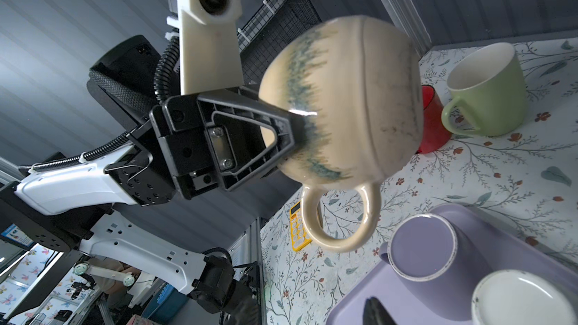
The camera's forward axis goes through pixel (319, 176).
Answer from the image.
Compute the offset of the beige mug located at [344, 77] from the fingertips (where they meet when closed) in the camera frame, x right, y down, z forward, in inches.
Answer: 0.7, -3.7, 0.7
